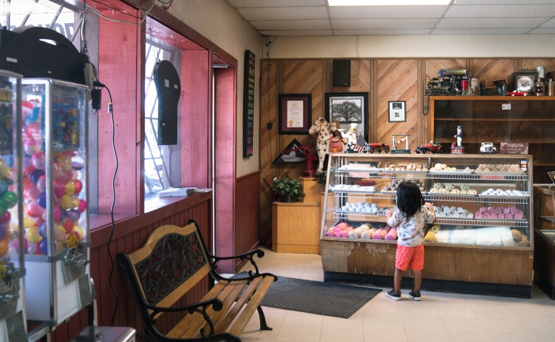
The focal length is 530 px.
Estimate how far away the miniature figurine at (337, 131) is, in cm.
719.5
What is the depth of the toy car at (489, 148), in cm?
550.0
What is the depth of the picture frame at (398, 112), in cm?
740.6
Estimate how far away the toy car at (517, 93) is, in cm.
703.1
